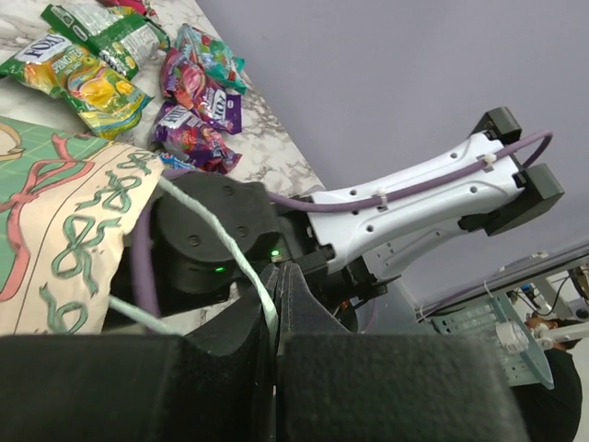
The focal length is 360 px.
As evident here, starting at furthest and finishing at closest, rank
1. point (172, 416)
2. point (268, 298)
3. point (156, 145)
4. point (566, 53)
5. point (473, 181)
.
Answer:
point (566, 53) → point (156, 145) → point (473, 181) → point (268, 298) → point (172, 416)

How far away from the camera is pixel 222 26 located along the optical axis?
0.875m

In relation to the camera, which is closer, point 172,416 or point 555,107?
point 172,416

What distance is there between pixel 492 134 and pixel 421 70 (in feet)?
1.635

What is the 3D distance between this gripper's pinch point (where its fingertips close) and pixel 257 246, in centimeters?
7.2

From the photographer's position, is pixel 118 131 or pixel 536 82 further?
pixel 536 82

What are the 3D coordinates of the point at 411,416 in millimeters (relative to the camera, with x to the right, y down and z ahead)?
(9, 15, 29)

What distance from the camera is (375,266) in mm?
557

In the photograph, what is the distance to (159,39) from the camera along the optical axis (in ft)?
1.878

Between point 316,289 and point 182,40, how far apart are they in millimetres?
535

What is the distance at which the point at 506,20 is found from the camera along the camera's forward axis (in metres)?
0.652

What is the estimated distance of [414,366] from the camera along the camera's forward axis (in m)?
0.031

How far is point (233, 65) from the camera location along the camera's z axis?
2.357 ft

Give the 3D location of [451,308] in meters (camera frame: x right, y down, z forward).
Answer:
(0.373, 0.199, 0.872)

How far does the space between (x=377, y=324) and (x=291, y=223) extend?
53.5cm

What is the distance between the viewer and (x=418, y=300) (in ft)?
3.040

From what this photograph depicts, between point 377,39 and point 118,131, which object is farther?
point 377,39

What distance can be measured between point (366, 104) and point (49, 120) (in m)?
0.606

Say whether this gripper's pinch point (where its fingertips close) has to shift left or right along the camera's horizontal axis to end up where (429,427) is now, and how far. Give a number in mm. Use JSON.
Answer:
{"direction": "right", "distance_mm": 18}

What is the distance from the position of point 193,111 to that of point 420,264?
0.628m

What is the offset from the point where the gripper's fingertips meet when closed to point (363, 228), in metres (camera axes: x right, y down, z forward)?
(0.060, -0.016, 0.140)

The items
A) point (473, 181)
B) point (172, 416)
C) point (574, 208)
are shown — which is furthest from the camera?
point (574, 208)

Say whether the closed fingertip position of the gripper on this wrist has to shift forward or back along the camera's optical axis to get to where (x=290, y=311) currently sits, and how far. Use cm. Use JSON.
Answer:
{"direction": "back", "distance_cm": 5.8}

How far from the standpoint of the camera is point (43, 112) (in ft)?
1.414

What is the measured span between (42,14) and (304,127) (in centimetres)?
53.8

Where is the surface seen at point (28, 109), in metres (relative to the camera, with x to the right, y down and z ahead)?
(-0.317, -0.137, 0.419)

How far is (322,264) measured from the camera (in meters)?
0.277
